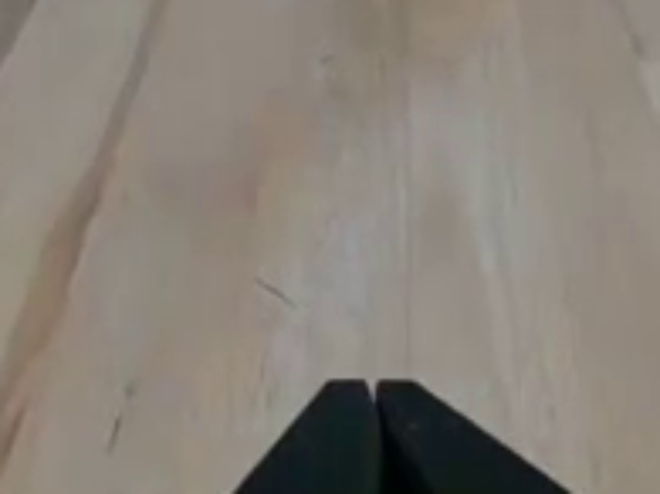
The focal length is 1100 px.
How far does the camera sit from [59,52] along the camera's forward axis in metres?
0.380

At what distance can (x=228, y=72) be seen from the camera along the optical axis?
0.388m

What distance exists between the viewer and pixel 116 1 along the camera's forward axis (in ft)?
1.357

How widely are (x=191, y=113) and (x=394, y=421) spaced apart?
11.10 inches

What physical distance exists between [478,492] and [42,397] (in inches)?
7.87

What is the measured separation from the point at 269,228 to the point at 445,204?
6.0cm

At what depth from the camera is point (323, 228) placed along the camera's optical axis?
33.0 centimetres

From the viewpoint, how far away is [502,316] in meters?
0.315

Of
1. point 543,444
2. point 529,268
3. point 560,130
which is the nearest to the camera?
point 543,444

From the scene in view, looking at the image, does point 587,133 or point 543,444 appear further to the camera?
point 587,133

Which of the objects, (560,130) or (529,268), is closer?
(529,268)

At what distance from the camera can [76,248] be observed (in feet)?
0.998

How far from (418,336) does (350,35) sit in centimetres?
16.2

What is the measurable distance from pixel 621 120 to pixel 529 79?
0.038m

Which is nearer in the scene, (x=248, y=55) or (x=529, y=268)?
(x=529, y=268)

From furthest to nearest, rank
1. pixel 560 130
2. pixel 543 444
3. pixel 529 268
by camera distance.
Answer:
pixel 560 130
pixel 529 268
pixel 543 444

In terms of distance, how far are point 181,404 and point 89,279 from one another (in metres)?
0.050

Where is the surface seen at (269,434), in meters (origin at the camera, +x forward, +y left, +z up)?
(0.267, 0.015, -0.045)

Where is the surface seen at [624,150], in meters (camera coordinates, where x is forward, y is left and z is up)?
(0.394, -0.103, 0.034)

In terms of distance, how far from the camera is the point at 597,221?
358 mm

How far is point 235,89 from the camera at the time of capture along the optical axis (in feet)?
1.250

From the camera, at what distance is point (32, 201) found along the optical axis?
0.316m

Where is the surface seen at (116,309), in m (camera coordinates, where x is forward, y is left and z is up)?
(0.290, 0.057, -0.017)
